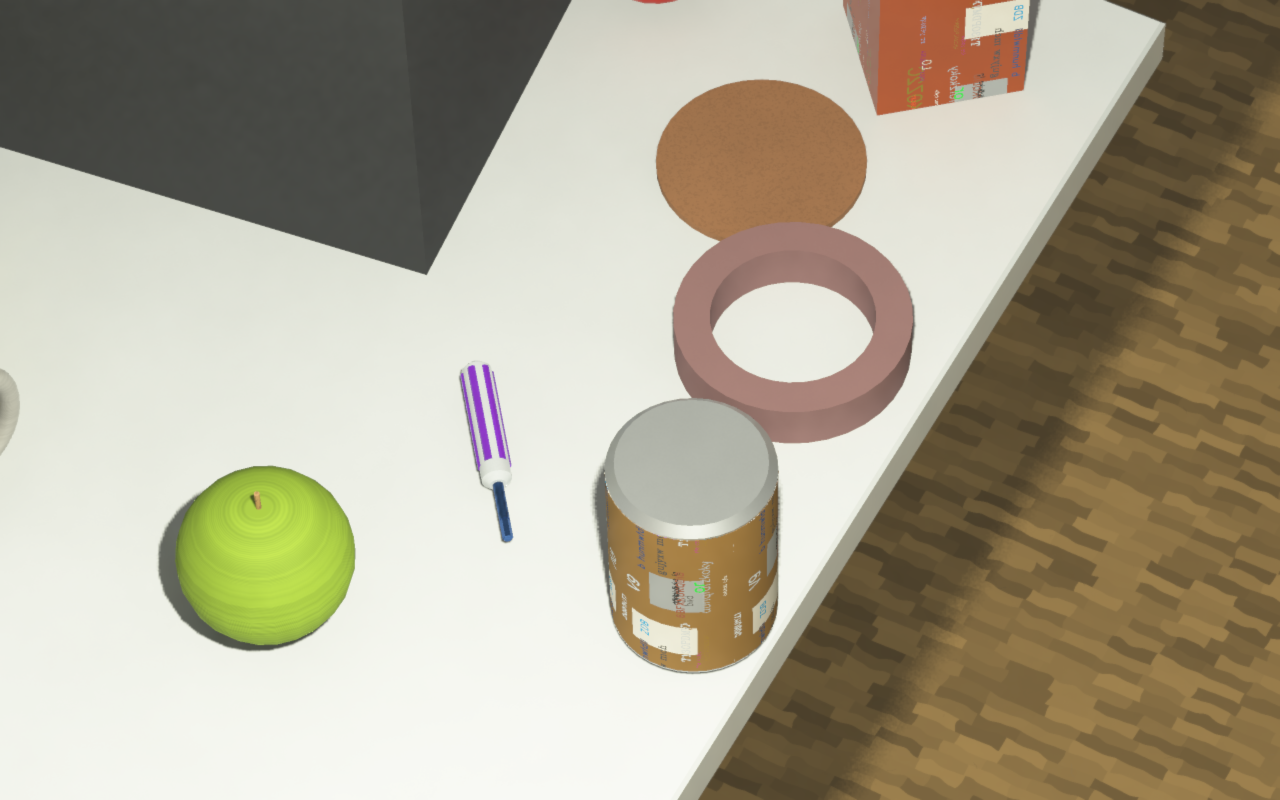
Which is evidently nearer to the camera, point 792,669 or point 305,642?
point 305,642

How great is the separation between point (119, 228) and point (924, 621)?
106.7cm

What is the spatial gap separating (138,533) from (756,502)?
0.304 metres

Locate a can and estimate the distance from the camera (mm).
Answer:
(692, 534), 2040 mm

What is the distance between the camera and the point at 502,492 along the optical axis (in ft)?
7.135

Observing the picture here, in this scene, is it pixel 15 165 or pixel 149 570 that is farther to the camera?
pixel 15 165

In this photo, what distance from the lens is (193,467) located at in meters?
2.198

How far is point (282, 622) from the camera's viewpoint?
2099 millimetres

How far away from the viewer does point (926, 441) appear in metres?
3.318

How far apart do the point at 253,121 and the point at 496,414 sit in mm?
176

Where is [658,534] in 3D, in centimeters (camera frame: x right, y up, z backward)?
(0.8, -5.7, -204.2)

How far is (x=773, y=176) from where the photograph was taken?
90.05 inches

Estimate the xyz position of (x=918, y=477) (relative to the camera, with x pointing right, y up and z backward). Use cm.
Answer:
(19.0, -5.3, -330.0)

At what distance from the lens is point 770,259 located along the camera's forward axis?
2.239 meters

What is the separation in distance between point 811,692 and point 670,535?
1.170 meters

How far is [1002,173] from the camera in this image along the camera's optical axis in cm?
229.1

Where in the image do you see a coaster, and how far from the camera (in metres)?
(760, 158), 2.294 metres

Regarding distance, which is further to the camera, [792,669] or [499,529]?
[792,669]

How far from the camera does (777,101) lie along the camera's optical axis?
231.5 cm
